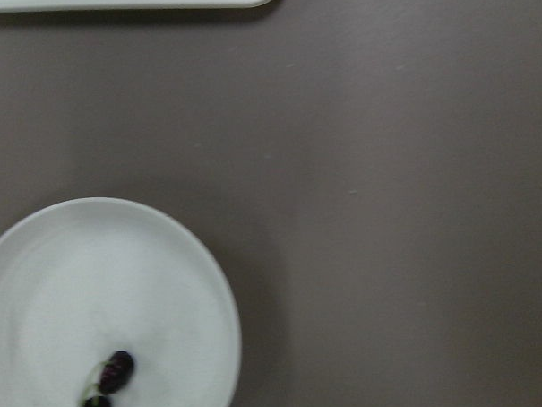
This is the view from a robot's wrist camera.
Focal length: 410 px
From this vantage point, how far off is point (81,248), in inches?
11.9
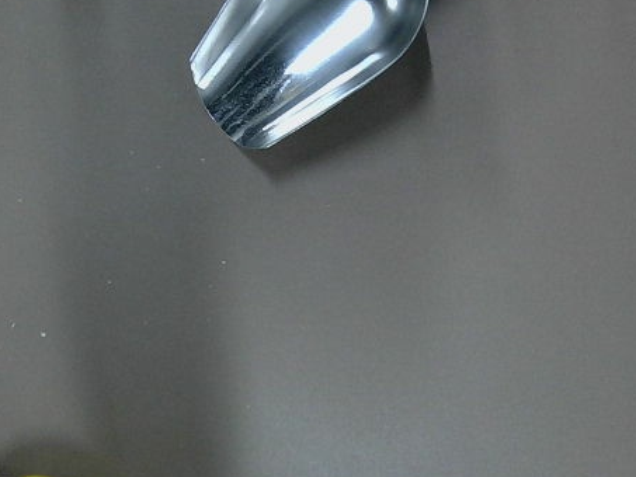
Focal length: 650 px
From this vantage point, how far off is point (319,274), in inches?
15.2
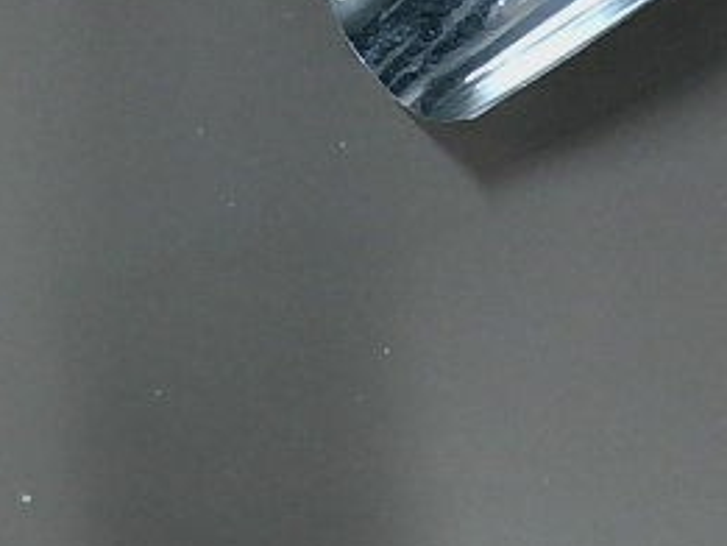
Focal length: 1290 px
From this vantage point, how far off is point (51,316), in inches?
16.3
